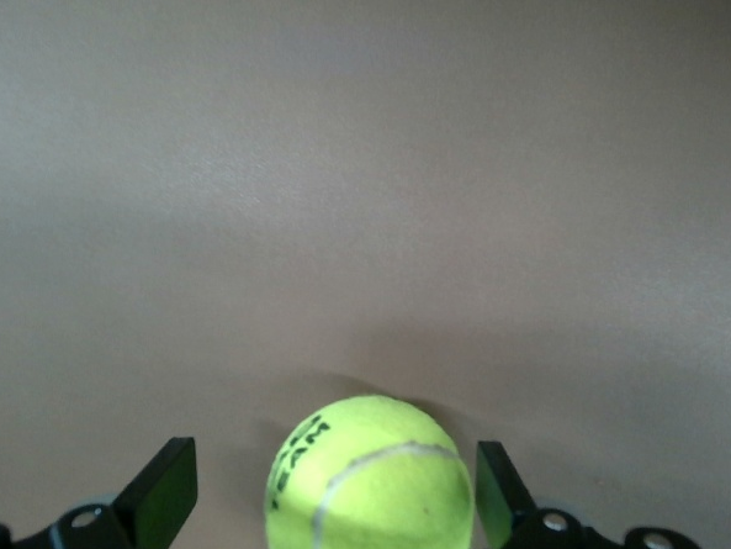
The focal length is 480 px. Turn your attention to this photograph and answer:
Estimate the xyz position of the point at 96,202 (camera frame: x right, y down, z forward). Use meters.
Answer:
(-0.109, -0.029, 0.194)

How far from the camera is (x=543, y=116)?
17.2cm

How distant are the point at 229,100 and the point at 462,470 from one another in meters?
0.159

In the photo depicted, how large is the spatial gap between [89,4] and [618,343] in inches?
9.65

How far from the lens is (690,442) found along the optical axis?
0.165 metres

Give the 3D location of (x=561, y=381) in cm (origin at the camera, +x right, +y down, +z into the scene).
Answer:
(7.1, 3.9, 17.1)

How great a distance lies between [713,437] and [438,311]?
10.6cm

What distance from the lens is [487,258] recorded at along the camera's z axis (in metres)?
0.174

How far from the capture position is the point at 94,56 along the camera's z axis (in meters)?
0.195

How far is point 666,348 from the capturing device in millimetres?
166

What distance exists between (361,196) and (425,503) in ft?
0.350

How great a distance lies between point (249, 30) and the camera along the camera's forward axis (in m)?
0.186

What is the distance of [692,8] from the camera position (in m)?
0.165

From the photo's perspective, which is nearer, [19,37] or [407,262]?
[407,262]

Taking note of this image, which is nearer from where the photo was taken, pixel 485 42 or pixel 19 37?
pixel 485 42

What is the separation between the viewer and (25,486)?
198 millimetres

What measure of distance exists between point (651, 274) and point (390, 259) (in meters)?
0.093

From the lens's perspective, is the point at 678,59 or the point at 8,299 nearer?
the point at 678,59

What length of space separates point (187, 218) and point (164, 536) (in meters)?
0.112

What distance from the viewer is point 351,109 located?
7.12 inches

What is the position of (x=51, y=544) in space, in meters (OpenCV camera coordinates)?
(-0.066, 0.057, 0.100)
